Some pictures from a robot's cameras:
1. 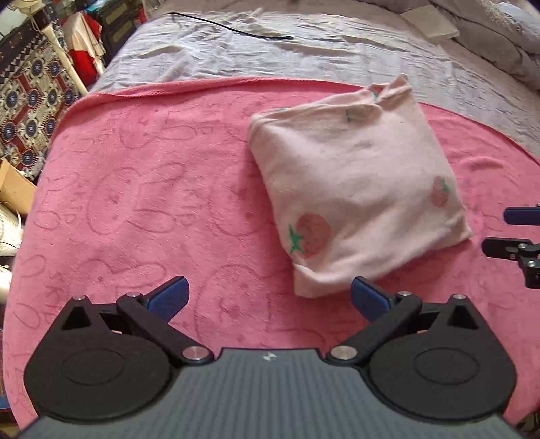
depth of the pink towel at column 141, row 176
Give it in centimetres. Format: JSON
{"value_cm": 22.8}
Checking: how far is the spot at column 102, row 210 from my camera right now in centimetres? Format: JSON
{"value_cm": 20.6}
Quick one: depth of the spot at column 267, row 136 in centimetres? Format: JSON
{"value_cm": 20.3}
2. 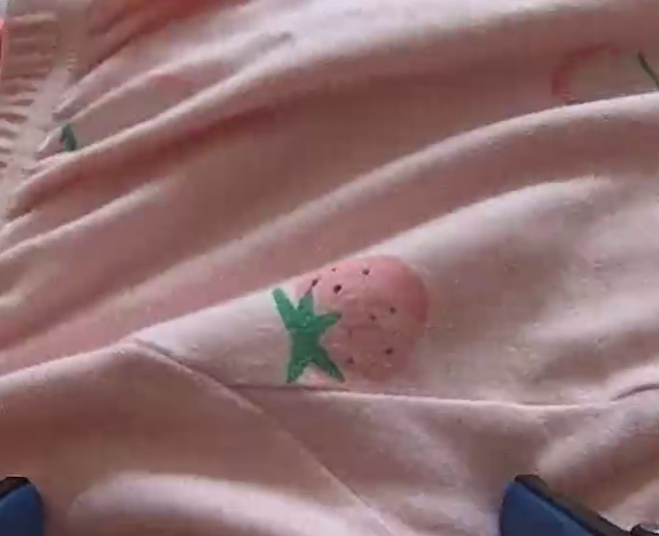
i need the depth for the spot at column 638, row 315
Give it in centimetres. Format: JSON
{"value_cm": 15.5}
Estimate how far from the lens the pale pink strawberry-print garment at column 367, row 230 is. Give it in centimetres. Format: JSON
{"value_cm": 16.6}
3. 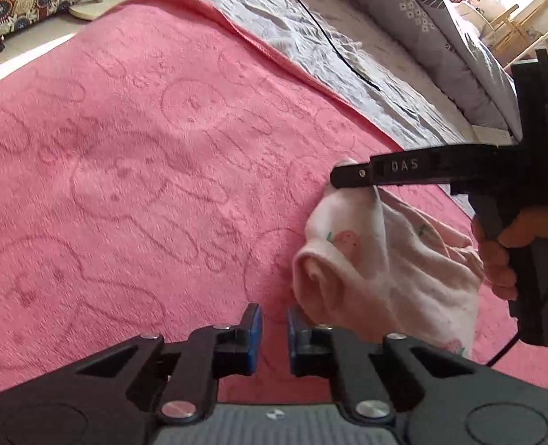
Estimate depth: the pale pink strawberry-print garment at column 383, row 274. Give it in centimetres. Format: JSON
{"value_cm": 21.9}
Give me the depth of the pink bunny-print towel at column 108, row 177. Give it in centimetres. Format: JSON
{"value_cm": 19.2}
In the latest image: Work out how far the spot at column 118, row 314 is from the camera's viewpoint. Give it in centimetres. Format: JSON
{"value_cm": 15.7}
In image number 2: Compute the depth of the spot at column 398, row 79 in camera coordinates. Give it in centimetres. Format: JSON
{"value_cm": 18.0}
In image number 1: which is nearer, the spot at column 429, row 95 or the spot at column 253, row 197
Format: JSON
{"value": "spot at column 253, row 197"}
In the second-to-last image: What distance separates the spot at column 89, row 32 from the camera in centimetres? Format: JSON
{"value_cm": 18.9}
